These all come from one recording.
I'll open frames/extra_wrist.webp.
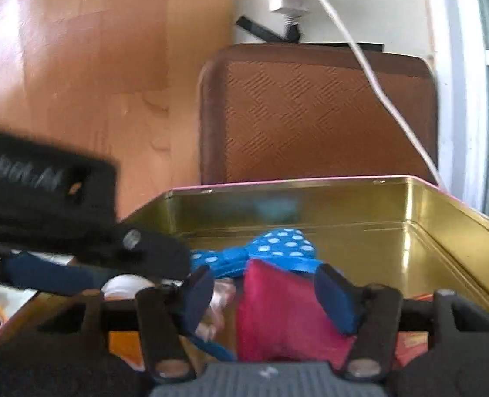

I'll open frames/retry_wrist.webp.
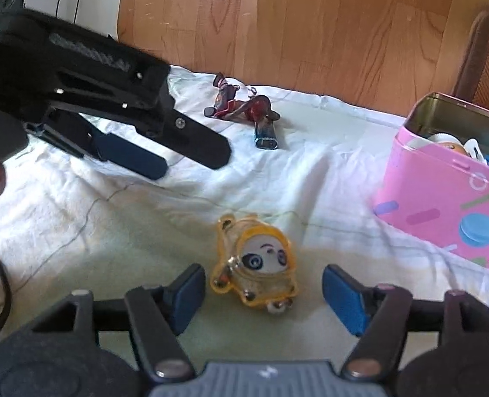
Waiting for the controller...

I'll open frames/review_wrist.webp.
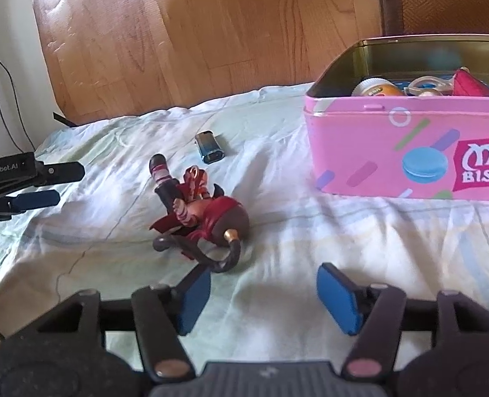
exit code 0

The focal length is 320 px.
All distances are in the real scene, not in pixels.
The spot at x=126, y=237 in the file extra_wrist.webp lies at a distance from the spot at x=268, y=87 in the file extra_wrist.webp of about 34.6cm.
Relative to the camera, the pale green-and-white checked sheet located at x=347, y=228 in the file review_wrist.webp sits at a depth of 18.0cm.
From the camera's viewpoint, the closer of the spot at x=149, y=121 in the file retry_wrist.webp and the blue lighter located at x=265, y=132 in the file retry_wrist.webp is the spot at x=149, y=121 in the file retry_wrist.webp.
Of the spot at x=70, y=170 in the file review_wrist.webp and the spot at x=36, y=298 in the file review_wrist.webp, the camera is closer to the spot at x=36, y=298 in the file review_wrist.webp.
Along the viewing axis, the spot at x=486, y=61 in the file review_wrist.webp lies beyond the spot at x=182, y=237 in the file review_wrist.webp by 14.1cm.
